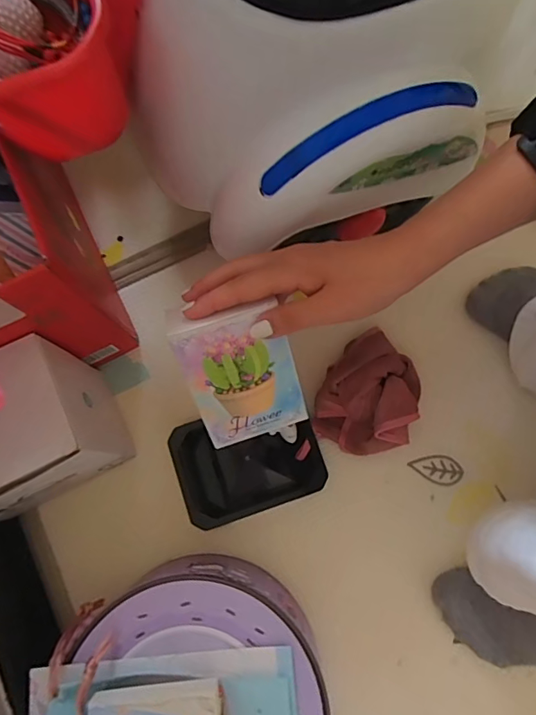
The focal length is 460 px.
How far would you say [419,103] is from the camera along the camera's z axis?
306 mm

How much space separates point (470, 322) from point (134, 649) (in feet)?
1.398

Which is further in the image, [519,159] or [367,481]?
[367,481]

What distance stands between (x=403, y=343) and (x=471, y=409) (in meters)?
0.095

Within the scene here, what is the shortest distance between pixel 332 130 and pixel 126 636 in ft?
1.289

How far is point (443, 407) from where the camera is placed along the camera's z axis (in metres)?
0.470

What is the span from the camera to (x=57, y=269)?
0.299 m

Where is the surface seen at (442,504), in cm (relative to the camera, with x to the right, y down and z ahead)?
(17.1, 14.4, 45.0)

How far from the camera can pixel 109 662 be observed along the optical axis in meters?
0.338

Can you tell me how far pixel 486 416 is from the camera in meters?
0.465

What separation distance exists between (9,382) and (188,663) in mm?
245

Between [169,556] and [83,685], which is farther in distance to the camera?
[169,556]

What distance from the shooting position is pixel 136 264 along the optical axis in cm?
50.7

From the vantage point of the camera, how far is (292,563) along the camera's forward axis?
0.440m

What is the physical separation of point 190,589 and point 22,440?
0.551ft

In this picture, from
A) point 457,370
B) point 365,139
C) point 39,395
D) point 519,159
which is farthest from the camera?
point 457,370

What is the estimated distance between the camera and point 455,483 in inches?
17.87

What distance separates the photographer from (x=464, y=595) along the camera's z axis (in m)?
0.408

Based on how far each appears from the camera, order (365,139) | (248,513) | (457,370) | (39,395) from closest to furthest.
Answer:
(365,139), (39,395), (248,513), (457,370)

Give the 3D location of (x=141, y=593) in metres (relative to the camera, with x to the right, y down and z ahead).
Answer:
(-0.098, 0.181, 0.353)

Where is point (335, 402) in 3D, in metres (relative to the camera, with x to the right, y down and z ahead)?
(0.066, 0.044, 0.450)

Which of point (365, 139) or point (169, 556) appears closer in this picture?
point (365, 139)

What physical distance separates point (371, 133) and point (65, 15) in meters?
0.224
